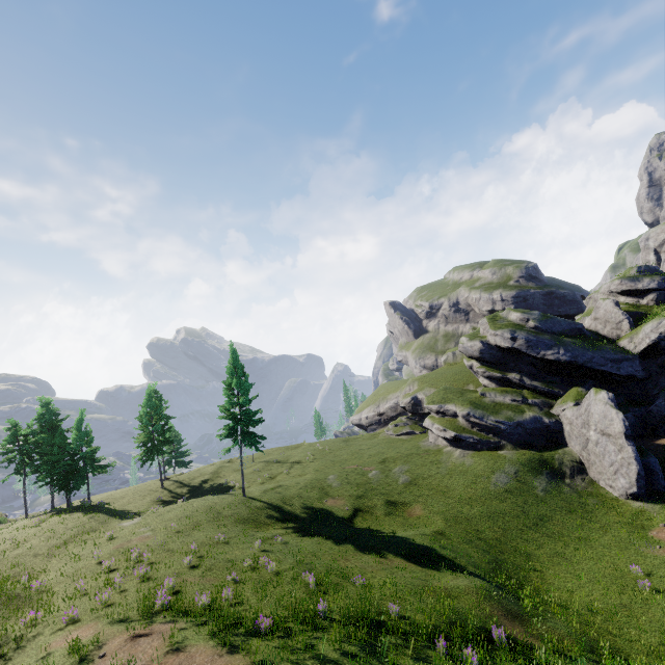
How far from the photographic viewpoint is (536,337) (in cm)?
3841

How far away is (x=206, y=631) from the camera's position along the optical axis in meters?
13.1

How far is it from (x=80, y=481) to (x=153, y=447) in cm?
760

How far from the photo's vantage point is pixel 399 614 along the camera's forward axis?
15.8m

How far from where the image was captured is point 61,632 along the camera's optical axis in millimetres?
14828

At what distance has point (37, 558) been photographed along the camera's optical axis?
2409 cm

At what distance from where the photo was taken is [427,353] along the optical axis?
233 ft

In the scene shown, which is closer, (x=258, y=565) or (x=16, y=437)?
(x=258, y=565)

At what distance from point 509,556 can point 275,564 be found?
657 inches

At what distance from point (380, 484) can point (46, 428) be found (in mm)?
41302

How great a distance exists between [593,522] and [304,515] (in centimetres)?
2316

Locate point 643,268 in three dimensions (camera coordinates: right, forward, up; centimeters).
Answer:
(3872, 4138, 795)

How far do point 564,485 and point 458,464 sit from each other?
928 cm

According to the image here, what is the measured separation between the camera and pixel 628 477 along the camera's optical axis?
2733cm

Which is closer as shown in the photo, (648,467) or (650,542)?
(650,542)

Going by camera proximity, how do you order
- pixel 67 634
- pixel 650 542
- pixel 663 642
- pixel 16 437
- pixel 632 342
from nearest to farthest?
pixel 67 634 → pixel 663 642 → pixel 650 542 → pixel 632 342 → pixel 16 437

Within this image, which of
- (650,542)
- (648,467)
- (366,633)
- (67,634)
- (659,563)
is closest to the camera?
(366,633)

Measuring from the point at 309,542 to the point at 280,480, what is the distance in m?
16.1

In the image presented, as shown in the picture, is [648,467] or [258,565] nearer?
[258,565]

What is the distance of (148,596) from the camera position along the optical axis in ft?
56.0

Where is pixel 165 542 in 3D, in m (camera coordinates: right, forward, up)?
(-11.83, 23.59, -14.93)

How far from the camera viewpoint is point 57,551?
24.8 metres

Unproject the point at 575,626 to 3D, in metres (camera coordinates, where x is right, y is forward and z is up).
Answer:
(12.66, 17.34, -15.31)
